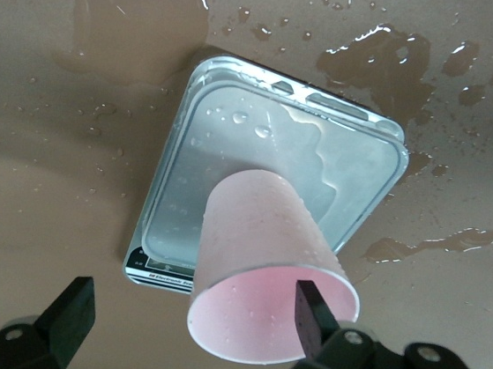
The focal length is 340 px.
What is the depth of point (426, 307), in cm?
36.6
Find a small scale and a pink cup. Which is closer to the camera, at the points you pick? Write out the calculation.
Small scale: at (347, 166), depth ~ 20.6 cm
Pink cup: at (267, 245), depth ~ 14.7 cm
Comparison: 14.7 < 20.6
Answer: pink cup
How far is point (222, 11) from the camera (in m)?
0.192
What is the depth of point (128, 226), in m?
0.280
